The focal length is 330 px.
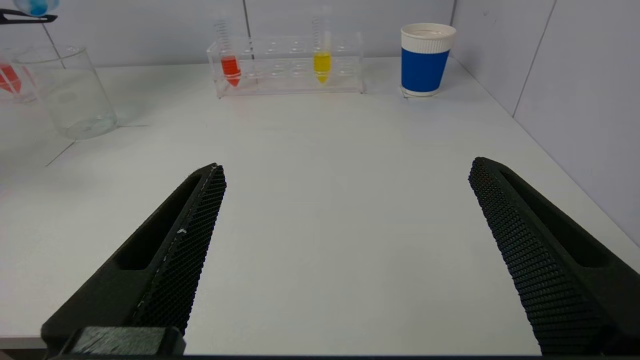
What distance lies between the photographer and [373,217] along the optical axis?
300mm

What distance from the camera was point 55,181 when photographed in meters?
0.362

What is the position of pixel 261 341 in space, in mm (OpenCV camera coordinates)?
(-40, 103, 213)

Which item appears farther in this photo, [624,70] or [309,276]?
[624,70]

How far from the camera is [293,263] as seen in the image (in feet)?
0.864

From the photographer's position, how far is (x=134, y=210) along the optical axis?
320mm

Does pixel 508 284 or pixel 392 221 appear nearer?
pixel 508 284

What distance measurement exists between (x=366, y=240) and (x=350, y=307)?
0.065 m

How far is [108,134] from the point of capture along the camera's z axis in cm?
44.4

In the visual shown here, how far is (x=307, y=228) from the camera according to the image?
0.293m

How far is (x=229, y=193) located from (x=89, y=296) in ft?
0.885

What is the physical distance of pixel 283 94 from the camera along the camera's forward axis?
1.723 feet

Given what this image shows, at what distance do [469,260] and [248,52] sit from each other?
1.928 ft

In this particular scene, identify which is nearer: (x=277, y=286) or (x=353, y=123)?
(x=277, y=286)

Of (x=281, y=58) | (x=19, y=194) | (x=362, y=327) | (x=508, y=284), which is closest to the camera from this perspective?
(x=362, y=327)

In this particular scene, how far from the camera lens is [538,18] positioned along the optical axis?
1.245ft

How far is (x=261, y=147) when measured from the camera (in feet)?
1.324

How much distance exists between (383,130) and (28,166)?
17.20 inches

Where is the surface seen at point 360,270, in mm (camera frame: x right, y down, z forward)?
(30, 67, 255)

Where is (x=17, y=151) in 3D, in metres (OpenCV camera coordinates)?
(-0.393, -0.043, 0.416)

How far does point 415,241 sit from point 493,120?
258 millimetres

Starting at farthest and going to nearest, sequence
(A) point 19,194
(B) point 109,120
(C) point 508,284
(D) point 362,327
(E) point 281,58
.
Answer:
(E) point 281,58, (B) point 109,120, (A) point 19,194, (C) point 508,284, (D) point 362,327

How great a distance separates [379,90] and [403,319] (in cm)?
39.2
